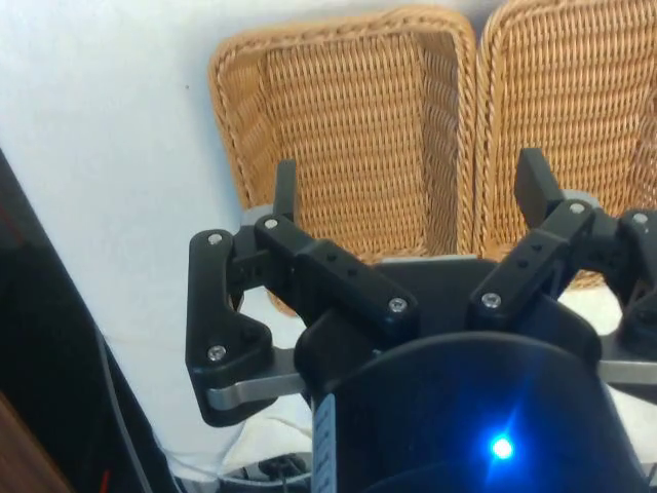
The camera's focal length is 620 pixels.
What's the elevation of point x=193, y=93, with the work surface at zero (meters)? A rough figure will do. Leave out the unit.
0.00
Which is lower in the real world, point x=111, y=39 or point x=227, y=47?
point x=111, y=39
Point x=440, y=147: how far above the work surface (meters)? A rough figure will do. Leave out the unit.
0.03
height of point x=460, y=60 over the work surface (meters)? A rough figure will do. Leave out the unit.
0.06
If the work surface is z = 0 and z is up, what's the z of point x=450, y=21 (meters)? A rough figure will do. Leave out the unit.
0.06
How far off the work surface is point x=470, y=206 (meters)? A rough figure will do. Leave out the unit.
0.06
